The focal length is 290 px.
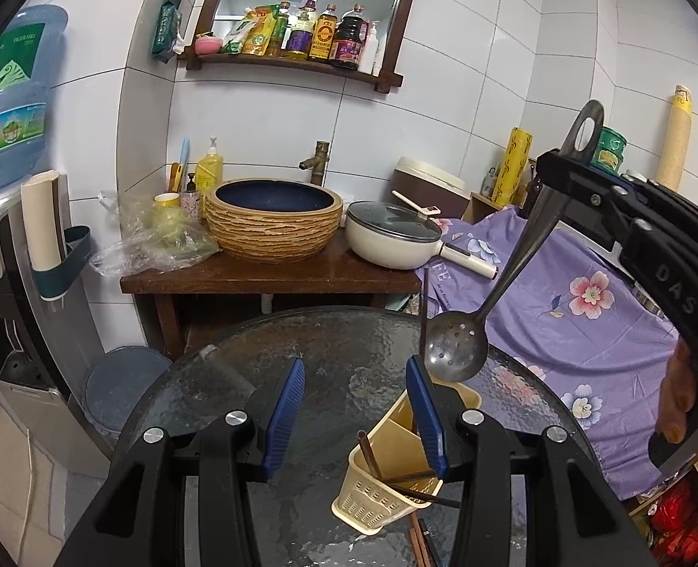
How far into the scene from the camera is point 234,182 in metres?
0.832

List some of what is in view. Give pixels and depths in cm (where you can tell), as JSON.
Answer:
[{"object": "glass table", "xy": [310, 348]}, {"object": "metal slotted spoon", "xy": [457, 348]}, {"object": "cream utensil caddy", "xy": [395, 462]}, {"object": "lidded pan", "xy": [393, 241], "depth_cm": 73.7}, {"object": "purple floral cloth", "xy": [571, 310], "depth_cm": 72.8}, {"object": "water dispenser", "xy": [6, 253]}]

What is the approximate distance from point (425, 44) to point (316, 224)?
890mm

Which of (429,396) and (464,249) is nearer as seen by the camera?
(429,396)

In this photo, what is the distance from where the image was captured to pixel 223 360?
1.430ft

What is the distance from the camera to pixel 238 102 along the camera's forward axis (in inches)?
31.35

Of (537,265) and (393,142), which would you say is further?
(393,142)

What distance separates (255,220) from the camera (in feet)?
2.029

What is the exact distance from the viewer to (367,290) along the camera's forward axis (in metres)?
0.766

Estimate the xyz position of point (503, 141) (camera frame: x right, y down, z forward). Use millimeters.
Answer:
(750, -700, 1153)

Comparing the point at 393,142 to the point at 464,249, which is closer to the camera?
the point at 464,249

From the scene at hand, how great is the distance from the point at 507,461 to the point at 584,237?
1.130m

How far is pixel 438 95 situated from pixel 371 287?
0.854 m

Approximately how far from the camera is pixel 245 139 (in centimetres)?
87.6

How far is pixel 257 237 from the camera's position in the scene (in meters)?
0.645

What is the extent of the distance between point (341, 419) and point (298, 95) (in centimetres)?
97.6

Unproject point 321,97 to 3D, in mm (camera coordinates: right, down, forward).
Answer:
(-102, -652, 872)

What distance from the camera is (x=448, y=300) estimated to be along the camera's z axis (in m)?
0.814
